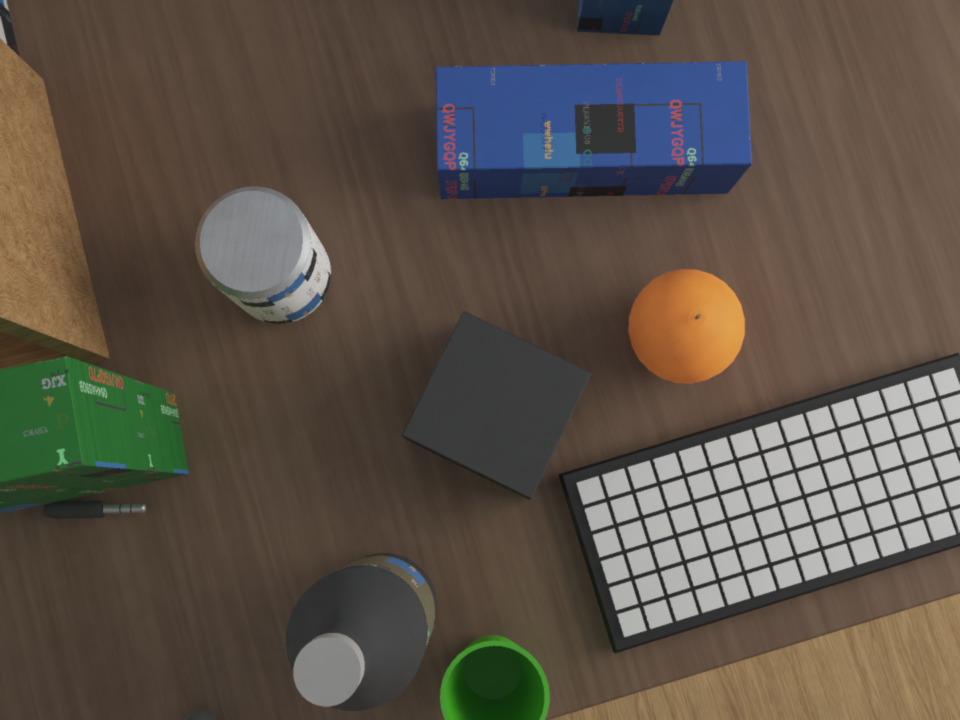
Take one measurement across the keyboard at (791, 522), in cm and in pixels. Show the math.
Actual span ≈ 12.9 cm
Edge pixels: (758, 413), (813, 591)
Span in the image = √((813 − 758)² + (591 − 413)²) = 186 px
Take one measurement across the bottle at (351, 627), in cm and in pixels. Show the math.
Actual span ≈ 7.4 cm
Edge pixels: (293, 608), (423, 652)
Span in the image = √((423 − 293)² + (652 − 608)²) = 137 px
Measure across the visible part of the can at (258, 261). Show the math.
Actual span ≈ 7.0 cm
Edge pixels: (226, 294), (303, 216)
Span in the image = √((303 − 226)² + (294 − 216)²) = 110 px
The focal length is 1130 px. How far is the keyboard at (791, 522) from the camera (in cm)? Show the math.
Depth = focal length × actual span / span in the image = 1130 × 12.9 / 186 = 78.4 cm
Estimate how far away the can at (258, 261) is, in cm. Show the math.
Depth = focal length × actual span / span in the image = 1130 × 7.0 / 110 = 71.9 cm
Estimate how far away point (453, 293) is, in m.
0.827
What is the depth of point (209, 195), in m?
0.835
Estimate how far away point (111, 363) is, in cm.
82.0
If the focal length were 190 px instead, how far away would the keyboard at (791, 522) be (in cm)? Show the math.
Depth = focal length × actual span / span in the image = 190 × 12.9 / 186 = 13.2 cm
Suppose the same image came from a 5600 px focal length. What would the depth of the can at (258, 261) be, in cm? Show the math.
Depth = focal length × actual span / span in the image = 5600 × 7.0 / 110 = 356.4 cm
